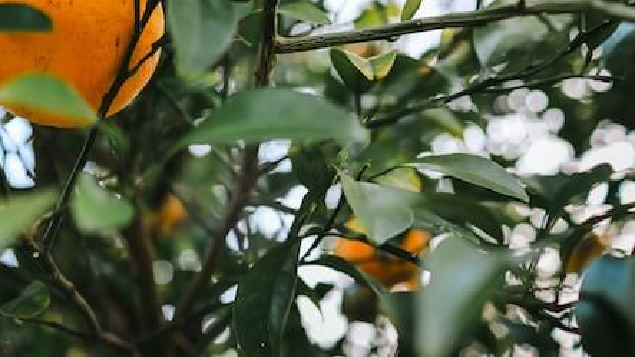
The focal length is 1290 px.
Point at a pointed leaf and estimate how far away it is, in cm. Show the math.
Pixel: (277, 119)
Endpoints: (179, 141), (356, 119)
Size in pixels = sqrt((356 - 179)^2 + (141 - 119)^2) = 178 px
Actual size: about 5.8 cm
Depth = focal length * actual size / size in pixels = 1290 * 5.8 / 178 = 42.0 cm
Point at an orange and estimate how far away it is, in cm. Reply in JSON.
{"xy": [72, 10], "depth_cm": 52.6}
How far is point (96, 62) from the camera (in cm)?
53.4
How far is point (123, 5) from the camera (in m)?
0.540
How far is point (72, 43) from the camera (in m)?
0.525
